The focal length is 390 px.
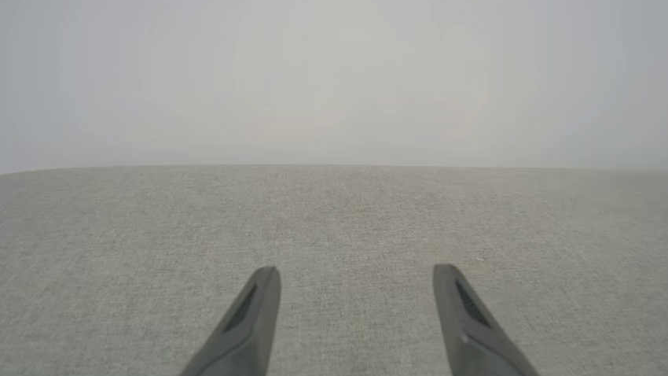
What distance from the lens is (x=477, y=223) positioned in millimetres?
277

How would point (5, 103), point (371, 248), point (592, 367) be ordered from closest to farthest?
point (592, 367)
point (371, 248)
point (5, 103)

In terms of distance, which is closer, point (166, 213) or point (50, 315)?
point (50, 315)

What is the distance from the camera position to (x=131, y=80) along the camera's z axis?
1.589 ft

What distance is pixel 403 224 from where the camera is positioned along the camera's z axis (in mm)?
276

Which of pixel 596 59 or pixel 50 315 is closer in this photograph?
pixel 50 315

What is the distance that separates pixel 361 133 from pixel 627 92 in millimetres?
416

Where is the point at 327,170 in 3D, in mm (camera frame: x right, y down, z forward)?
(-6, -17, 370)

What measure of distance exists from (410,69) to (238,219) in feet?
1.095

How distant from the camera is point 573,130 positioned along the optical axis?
1.895ft

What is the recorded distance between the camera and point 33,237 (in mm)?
272

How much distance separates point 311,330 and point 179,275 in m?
0.091

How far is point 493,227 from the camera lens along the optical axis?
0.273 m

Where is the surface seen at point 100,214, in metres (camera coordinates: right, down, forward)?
(-0.173, 0.020, 0.297)

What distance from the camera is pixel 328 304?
208mm

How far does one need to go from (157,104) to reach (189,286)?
0.348 meters

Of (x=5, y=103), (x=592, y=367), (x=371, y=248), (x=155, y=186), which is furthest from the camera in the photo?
(x=5, y=103)

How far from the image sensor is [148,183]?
1.119ft

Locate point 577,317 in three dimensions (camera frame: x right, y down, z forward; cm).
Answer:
(13.4, 7.1, 19.7)

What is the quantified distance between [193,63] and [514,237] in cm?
41.0

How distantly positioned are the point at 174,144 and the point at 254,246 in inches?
12.84

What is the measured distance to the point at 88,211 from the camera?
0.300 metres
